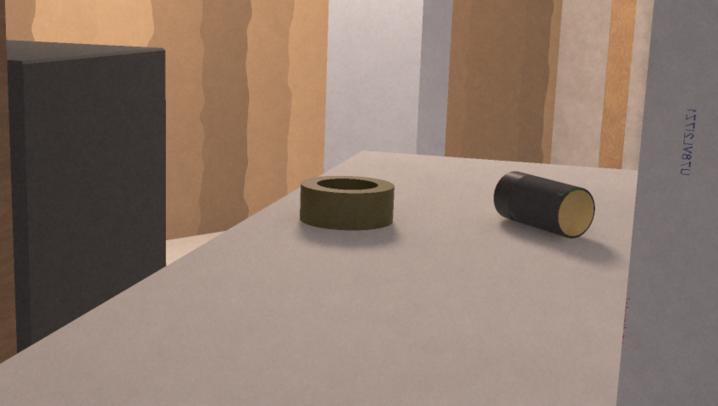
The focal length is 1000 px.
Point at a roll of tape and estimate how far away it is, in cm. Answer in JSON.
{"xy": [346, 203], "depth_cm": 49.7}
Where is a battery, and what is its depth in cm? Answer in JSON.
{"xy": [544, 204], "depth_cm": 49.9}
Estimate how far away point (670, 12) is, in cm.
22.8
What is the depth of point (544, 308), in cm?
38.4
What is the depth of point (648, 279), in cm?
24.1
